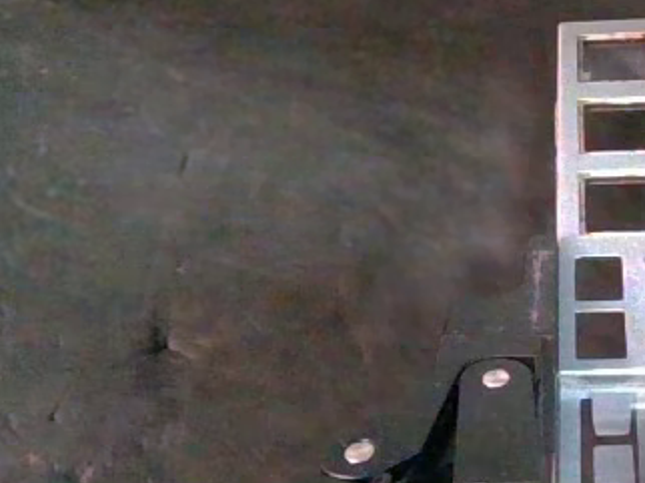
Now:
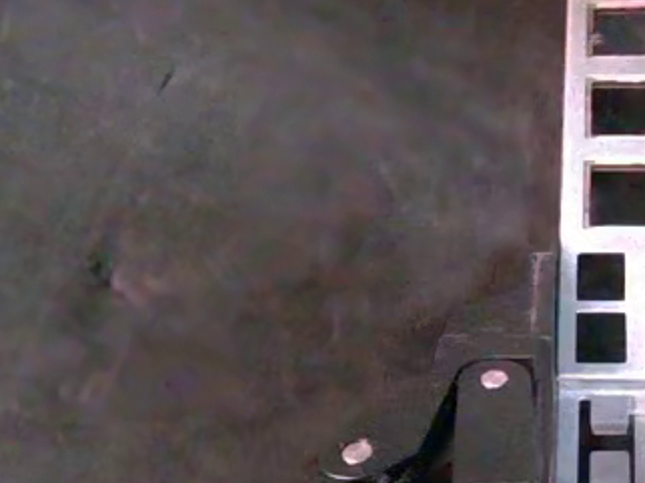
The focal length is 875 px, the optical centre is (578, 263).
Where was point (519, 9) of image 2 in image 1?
[484, 45]
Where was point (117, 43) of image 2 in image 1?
[137, 139]
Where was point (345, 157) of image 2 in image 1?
[348, 205]
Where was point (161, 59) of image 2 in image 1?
[176, 147]
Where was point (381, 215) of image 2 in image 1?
[387, 250]
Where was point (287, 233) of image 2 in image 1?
[309, 279]
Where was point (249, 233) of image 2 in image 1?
[276, 285]
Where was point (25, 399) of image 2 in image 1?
[115, 455]
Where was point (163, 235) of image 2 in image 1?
[204, 298]
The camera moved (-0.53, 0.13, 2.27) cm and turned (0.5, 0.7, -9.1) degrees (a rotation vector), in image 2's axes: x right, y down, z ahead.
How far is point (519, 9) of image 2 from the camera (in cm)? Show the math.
In image 1: (484, 45)
Lens distortion: small
Without the rotation = (484, 45) rotated by (-0.5, -0.7, 9.1) degrees = (508, 40)
Shift in y = 40 - 9 = 31 px
Pixels from centre = 40 - 263 = -223 px
Depth = (focal length * move down - pixels from centre * move ahead) / shift = (875 * 0.13 - (-223) * 2.27) / 31 = (113.75 - (-506.21)) / 31 = 619.96 / 31 = 20.0 cm
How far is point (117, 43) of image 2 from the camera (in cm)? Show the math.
In image 1: (137, 139)
Lens distortion: small
Without the rotation = (137, 139) rotated by (-0.5, -0.7, 9.1) degrees = (149, 77)
Shift in y = 77 - 43 = 34 px
Pixels from centre = 77 - 263 = -186 px
Depth = (focal length * move down - pixels from centre * move ahead) / shift = (875 * 0.13 - (-186) * 2.27) / 34 = (113.75 - (-422.22)) / 34 = 535.97 / 34 = 15.8 cm
